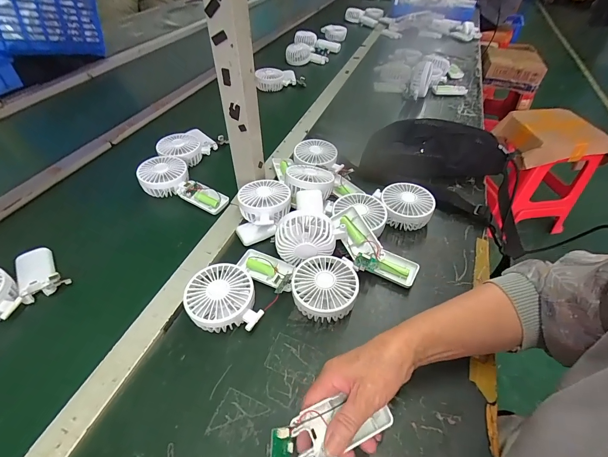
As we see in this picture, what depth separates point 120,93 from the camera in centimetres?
109.7

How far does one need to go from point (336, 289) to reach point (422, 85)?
2.287 ft

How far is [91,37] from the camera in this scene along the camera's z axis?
1.007 meters

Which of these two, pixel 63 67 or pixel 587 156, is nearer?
pixel 63 67

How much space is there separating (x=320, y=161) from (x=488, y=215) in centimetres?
31.0

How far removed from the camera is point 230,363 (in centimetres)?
37.2

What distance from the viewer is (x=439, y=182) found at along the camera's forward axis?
1.975 feet

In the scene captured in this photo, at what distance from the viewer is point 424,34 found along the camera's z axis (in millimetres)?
1282

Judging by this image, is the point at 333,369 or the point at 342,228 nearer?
the point at 333,369

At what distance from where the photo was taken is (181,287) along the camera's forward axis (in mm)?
436

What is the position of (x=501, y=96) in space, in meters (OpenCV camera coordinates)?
(1.268, -0.846, 1.955)

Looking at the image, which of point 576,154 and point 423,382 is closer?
point 423,382

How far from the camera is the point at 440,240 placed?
1.650 feet

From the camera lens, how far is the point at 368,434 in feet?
0.942

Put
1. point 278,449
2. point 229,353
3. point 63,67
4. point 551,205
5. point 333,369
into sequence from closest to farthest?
point 278,449, point 333,369, point 229,353, point 63,67, point 551,205

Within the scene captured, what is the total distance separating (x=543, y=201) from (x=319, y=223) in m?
1.349

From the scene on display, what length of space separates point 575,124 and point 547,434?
1518 millimetres

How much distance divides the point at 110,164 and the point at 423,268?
691 mm

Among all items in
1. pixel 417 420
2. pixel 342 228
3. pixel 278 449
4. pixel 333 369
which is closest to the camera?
pixel 278 449

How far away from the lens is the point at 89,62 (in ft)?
3.369

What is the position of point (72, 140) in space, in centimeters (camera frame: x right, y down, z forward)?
(-74.3, -28.3, 97.8)

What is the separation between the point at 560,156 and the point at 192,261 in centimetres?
136.8

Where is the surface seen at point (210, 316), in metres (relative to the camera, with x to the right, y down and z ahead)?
(-0.113, 0.108, 0.371)
